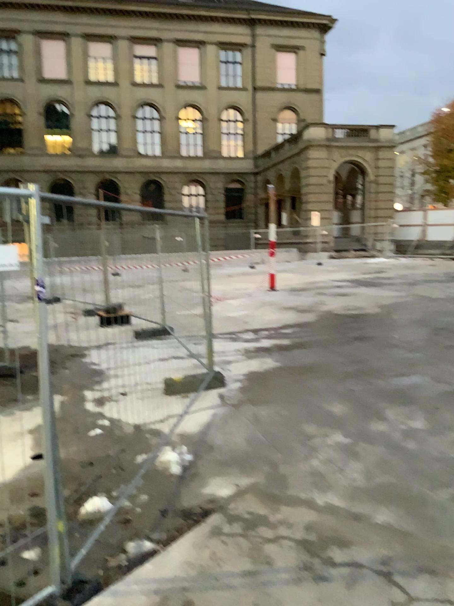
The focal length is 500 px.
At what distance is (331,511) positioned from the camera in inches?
123

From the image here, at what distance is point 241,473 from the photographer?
3.74 meters

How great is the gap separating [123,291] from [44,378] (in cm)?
102

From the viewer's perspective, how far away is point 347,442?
414 cm

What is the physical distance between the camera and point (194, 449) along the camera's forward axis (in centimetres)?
421

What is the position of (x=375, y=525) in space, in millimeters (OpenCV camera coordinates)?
(879, 1342, 2945)

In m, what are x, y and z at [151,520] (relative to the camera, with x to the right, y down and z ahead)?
(-0.46, 1.40, 3.13)

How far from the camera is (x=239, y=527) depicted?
2982mm

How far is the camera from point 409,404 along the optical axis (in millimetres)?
4887

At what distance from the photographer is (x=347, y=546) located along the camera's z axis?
8.96 ft

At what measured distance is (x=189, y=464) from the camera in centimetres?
396

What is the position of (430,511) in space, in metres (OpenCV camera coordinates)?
(1.26, 1.32, 3.09)

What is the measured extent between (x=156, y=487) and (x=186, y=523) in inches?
23.1

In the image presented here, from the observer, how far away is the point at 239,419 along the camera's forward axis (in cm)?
479
